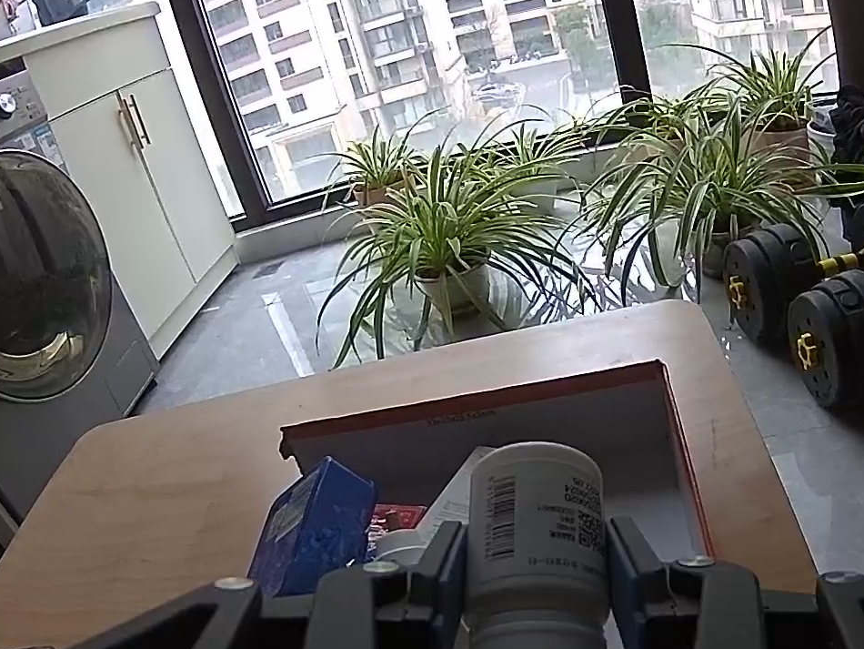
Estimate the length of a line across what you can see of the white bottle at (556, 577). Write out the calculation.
Actual span ≈ 2.5 cm
Endpoints: (467, 577), (606, 577)
Span in pixels = 606 - 467 = 139 px
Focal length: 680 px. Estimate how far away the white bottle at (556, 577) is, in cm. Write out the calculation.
Distance = focal length * actual span / span in pixels = 680 * 2.5 / 139 = 12.2 cm
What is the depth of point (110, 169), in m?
1.365
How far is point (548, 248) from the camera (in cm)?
126.4
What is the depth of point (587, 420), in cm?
37.1
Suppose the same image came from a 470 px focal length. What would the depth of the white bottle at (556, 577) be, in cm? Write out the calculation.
Distance = focal length * actual span / span in pixels = 470 * 2.5 / 139 = 8.5 cm
